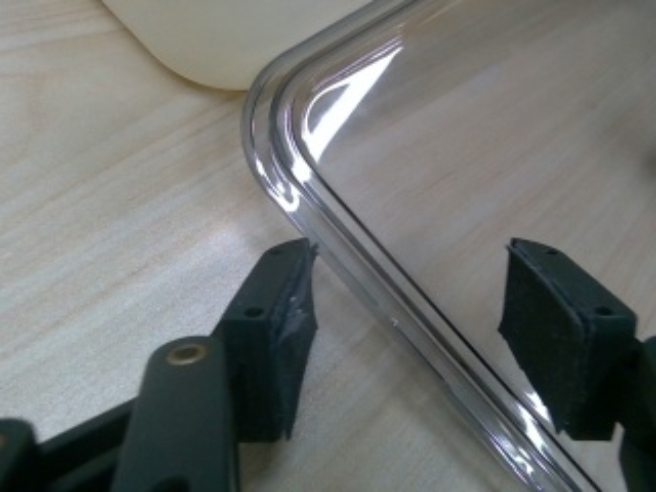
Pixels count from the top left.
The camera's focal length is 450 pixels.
what is distance of the point at [577, 66] to the camera
I need it in meters. No need to be exact.

0.20 m

which is nearer, the point at [449, 234] or the point at [423, 78]

the point at [449, 234]

what depth is the point at [611, 406] at
I need it in meters. No need to be exact.

0.07 m

